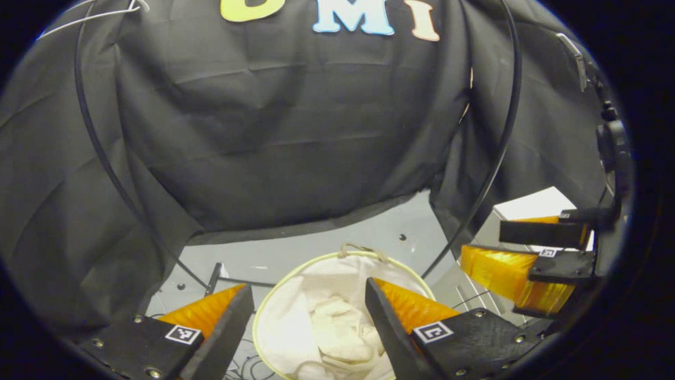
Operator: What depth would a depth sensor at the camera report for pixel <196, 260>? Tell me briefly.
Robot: 1040 millimeters.
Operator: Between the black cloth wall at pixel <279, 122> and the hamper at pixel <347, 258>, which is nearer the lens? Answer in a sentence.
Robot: The hamper is nearer the lens.
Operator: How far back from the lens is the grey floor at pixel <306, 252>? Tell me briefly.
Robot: 1170 millimeters, roughly.
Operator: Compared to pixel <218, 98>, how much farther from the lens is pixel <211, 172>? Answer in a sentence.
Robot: The gap is 201 millimeters.
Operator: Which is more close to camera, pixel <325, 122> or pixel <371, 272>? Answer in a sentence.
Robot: Pixel <371, 272> is closest.
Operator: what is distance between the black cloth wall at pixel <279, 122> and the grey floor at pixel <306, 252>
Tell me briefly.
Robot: Looks like 796 millimeters.
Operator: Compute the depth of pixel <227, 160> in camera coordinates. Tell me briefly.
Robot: Close to 877 millimeters.
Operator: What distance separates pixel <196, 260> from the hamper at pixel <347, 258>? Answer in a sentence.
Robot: I'd say 1028 millimeters.
